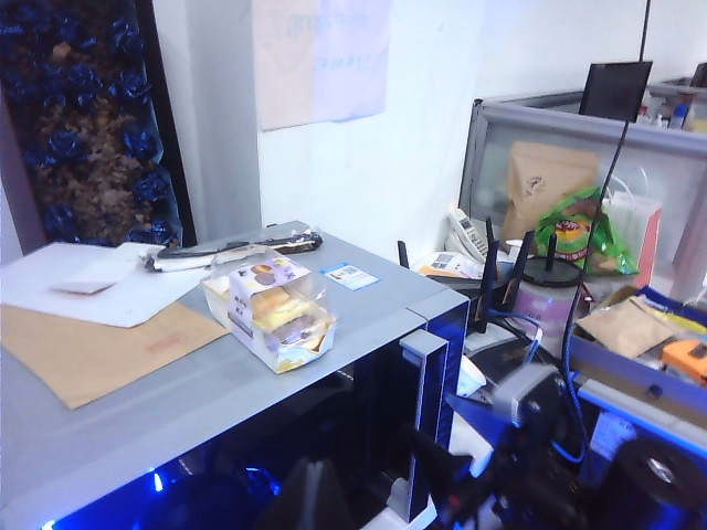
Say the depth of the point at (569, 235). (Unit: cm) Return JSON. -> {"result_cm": 106.5}
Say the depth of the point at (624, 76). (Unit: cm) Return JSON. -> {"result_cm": 156.2}
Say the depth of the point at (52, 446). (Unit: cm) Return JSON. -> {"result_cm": 33.6}
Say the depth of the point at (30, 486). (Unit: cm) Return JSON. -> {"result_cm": 30.7}
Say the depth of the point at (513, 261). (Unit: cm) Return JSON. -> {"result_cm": 109.1}
